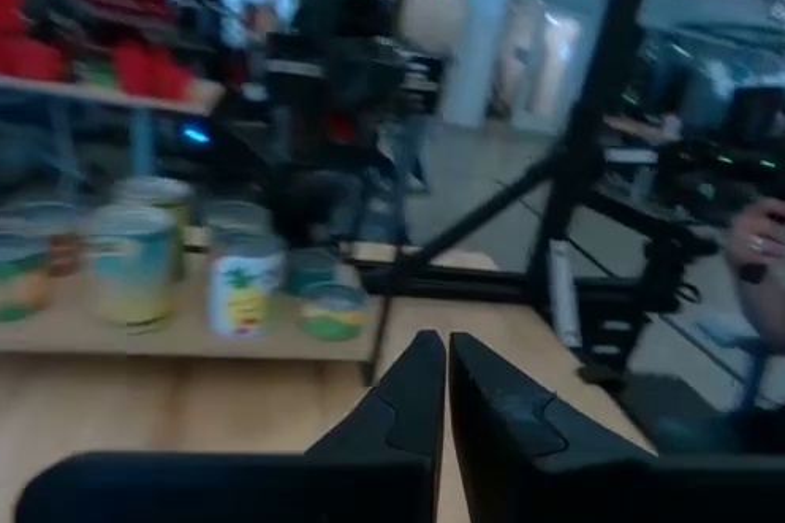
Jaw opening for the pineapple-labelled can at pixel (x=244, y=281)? 6.3 cm
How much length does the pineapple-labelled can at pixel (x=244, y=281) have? 9.8 cm
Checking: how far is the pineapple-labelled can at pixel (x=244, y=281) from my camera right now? 46.4 cm
